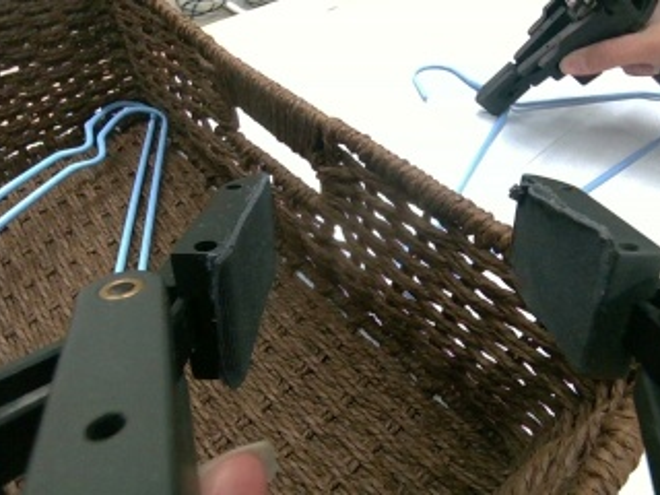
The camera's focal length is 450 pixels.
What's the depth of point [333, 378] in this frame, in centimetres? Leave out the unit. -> 22.9
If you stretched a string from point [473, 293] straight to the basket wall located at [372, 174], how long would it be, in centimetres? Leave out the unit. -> 6.2
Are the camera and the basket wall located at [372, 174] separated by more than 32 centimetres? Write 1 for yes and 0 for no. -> 0
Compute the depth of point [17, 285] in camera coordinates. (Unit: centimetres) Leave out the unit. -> 27.1
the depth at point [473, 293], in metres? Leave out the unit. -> 0.163
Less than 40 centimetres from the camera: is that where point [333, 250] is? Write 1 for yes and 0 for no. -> 1
